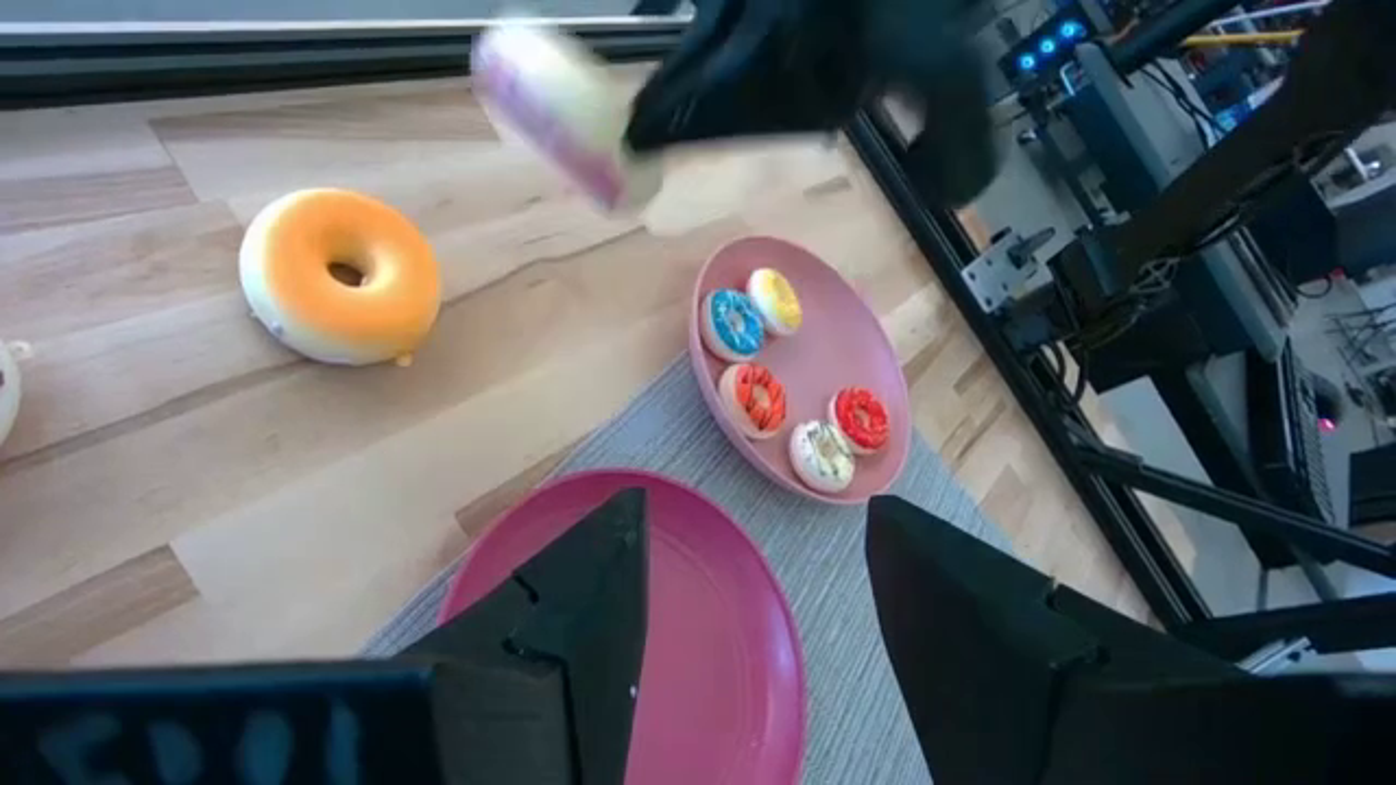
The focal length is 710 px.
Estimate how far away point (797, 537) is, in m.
0.45
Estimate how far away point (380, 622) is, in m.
0.29
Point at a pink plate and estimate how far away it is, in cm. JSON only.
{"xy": [720, 711], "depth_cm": 35.9}
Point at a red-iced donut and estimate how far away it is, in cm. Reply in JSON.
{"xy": [856, 406], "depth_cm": 49.6}
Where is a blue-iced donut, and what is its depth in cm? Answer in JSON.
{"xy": [733, 334], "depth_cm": 44.5}
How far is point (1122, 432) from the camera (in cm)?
82.0
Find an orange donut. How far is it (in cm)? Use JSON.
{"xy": [337, 260], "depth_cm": 31.7}
